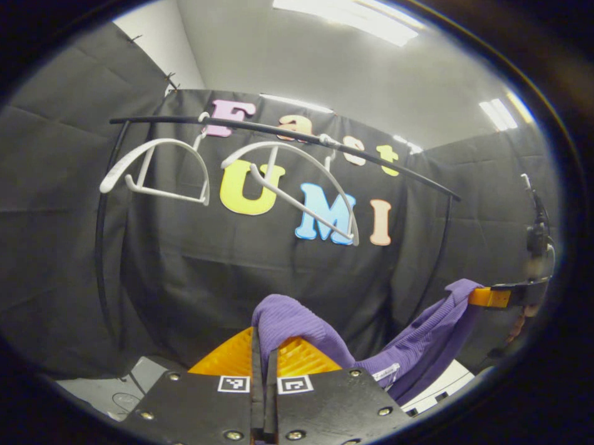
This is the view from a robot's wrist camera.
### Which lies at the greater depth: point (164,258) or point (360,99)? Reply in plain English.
Point (360,99) is the farther one.

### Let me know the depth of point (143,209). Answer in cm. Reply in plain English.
It's 74.5 cm away.

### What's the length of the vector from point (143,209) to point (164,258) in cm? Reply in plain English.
~29.9 cm

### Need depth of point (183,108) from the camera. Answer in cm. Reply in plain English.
That's 85.8 cm.

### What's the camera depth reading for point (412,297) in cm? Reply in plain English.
Its depth is about 89.4 cm.

